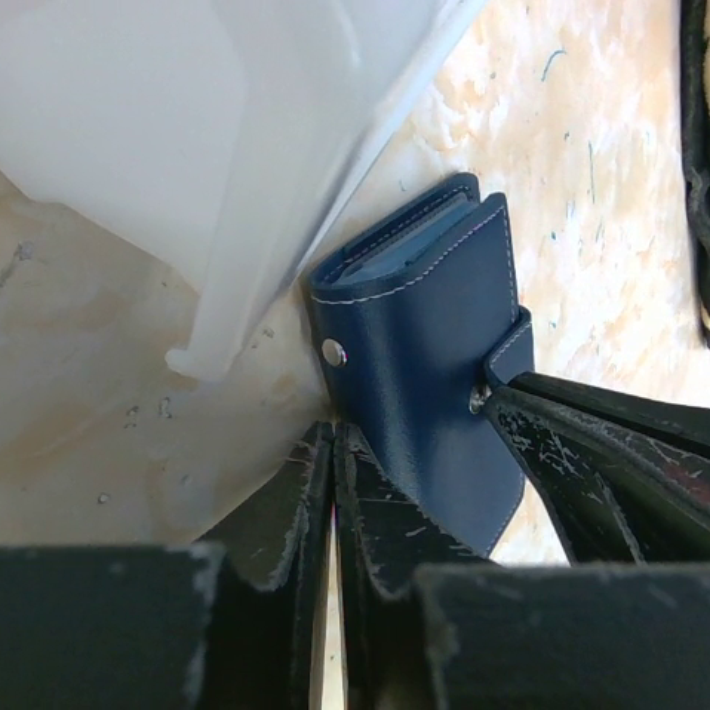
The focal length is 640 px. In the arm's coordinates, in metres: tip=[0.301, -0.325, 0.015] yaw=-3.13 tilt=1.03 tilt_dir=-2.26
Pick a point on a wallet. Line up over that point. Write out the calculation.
Wallet: pixel (421, 323)
Where the gripper would land: (329, 437)
Offset right in the picture ≈ 0.013 m
Offset up in the picture ≈ 0.027 m
Picture right, in the arm's axes = (cos(yaw), sin(yaw)) = (cos(-3.13), sin(-3.13)) = (-1.000, -0.012)
Picture up, in the arm's axes = (-sin(yaw), cos(yaw)) = (0.012, -1.000)
Move = offset right * picture right + offset up * picture up = 0.013 * (-1.000, -0.012) + 0.027 * (0.012, -1.000) = (-0.013, -0.027) m
Target = tip + move = (0.301, -0.325) + (-0.013, -0.027) = (0.288, -0.352) m
Length of the move = sqrt((-0.013)^2 + (-0.027)^2) = 0.030 m
Lined up already (within 0.02 m)? 0.030 >= 0.02, so no
